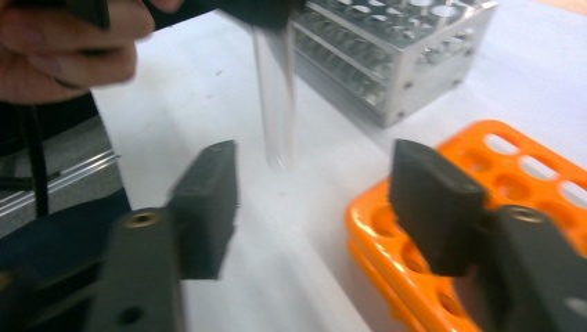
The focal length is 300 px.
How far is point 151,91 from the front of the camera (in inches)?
12.99

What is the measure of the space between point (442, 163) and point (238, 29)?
1.216 feet

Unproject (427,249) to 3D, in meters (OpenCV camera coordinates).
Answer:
(0.037, 0.023, 0.083)

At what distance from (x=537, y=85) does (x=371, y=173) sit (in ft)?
0.61

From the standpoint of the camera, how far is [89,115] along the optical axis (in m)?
1.20

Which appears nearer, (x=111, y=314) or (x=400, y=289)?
(x=111, y=314)

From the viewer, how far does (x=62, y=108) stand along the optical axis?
3.660ft

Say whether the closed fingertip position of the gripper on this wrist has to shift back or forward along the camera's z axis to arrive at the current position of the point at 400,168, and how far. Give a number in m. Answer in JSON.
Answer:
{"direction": "back", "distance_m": 0.018}

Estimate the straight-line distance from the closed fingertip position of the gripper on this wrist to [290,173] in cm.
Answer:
13.1

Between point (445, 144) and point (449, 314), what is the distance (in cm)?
9.8

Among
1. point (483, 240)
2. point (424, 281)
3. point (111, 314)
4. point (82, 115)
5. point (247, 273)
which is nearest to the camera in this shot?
point (111, 314)

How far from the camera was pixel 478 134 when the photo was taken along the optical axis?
0.604 ft

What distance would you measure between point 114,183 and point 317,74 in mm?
1034

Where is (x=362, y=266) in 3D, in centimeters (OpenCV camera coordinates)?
(4.0, 5.8, 17.3)

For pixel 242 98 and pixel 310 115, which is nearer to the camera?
pixel 310 115

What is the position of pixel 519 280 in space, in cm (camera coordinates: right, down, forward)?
(4.2, 2.1, 5.5)

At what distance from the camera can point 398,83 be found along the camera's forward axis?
22.6 centimetres

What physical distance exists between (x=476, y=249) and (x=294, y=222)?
152 mm

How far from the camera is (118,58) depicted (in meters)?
0.15

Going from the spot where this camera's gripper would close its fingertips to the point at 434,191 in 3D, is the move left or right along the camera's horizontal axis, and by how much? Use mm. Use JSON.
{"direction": "right", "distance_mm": 28}

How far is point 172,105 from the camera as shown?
31.2cm

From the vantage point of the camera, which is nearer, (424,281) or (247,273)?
(424,281)

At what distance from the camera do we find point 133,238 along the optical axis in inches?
2.47

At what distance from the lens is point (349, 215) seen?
0.16 metres

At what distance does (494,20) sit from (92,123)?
4.679 feet

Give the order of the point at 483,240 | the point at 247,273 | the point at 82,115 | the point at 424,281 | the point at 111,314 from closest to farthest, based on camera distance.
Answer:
1. the point at 111,314
2. the point at 483,240
3. the point at 424,281
4. the point at 247,273
5. the point at 82,115

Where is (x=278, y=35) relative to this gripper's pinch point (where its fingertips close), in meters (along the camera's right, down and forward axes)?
(-0.014, -0.050, -0.012)
